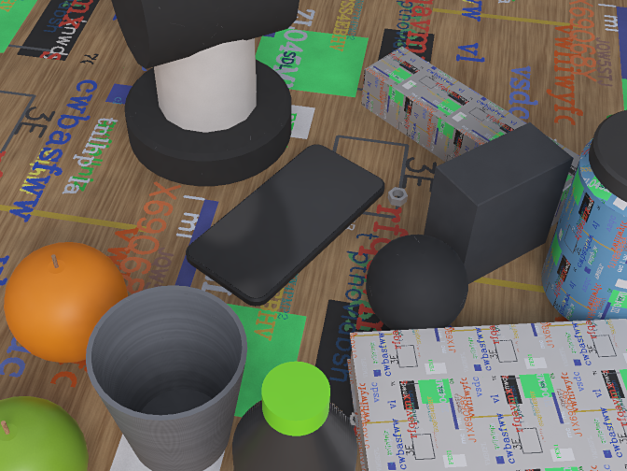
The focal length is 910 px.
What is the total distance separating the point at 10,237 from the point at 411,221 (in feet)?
0.98

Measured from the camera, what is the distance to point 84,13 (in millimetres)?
848

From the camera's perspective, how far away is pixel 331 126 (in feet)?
2.46

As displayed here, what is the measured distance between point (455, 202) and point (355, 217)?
0.338 ft

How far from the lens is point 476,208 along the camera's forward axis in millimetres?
578

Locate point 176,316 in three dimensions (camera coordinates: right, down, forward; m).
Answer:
(-0.081, 0.048, 0.535)

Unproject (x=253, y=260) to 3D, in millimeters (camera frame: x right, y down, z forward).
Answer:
(-43, 18, 643)

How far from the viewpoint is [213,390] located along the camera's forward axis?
567mm

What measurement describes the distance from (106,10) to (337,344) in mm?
431

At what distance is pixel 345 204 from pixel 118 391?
0.774 ft

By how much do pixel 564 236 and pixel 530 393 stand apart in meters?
0.11

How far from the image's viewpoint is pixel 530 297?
0.64m

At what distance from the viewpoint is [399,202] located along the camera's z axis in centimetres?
68.9

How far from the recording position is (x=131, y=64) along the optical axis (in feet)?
2.62

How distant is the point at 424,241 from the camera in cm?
58.4

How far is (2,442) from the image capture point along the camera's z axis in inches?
18.80

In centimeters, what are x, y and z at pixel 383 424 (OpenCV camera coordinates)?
(4.1, 11.1, 53.4)

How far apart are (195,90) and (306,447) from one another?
338 mm
